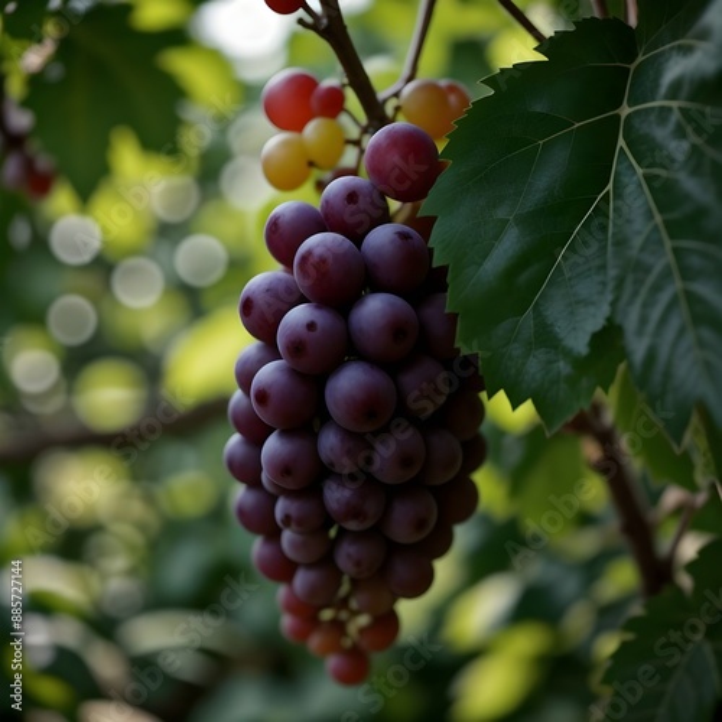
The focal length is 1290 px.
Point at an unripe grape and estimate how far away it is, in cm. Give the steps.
Location: (285, 161)
Edge pixels: (282, 133), (289, 189)
Apparent size = √((289 − 282)² + (189 − 133)²) = 56 px
True size ≈ 1.8 cm
Distance = focal length × true size ÷ apparent size = 1290 × 1.8 ÷ 56 = 41.5 cm
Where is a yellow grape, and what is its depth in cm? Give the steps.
Location: (428, 107)
Edge pixels: (409, 83), (448, 132)
Apparent size = √((448 − 409)² + (132 − 83)²) = 63 px
True size ≈ 1.9 cm
Distance = focal length × true size ÷ apparent size = 1290 × 1.9 ÷ 63 = 38.9 cm
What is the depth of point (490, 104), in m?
0.364
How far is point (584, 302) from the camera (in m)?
0.354
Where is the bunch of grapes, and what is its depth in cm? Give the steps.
Location: (354, 409)
Edge pixels: (341, 682), (371, 136)
Apparent size = √((371 − 341)² + (682 − 136)²) = 547 px
True size ≈ 15.7 cm
Distance = focal length × true size ÷ apparent size = 1290 × 15.7 ÷ 547 = 37.0 cm
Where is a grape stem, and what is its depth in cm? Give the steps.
Location: (625, 498)
Edge pixels: (591, 406), (660, 589)
Apparent size = √((660 − 591)² + (589 − 406)²) = 196 px
True size ≈ 7.3 cm
Distance = focal length × true size ÷ apparent size = 1290 × 7.3 ÷ 196 = 48.0 cm
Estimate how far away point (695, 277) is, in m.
0.338
